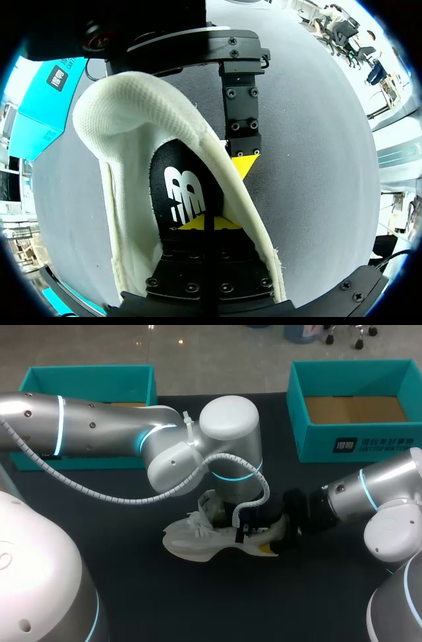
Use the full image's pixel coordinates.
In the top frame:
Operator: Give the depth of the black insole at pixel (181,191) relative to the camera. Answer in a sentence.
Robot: The black insole at pixel (181,191) appears at a camera distance of 10.7 cm.
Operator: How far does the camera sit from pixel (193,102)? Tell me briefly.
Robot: The camera is separated from pixel (193,102) by 15.4 cm.
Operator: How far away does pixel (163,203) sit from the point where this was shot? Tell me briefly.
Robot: By my estimate, pixel (163,203) is 10.5 cm from the camera.
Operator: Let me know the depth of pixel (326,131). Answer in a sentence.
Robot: In this image, the depth of pixel (326,131) is roughly 14.5 cm.
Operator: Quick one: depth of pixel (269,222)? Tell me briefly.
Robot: The depth at pixel (269,222) is 13.2 cm.
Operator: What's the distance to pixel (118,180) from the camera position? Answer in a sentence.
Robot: From where the picture was taken, pixel (118,180) is about 7.1 cm away.
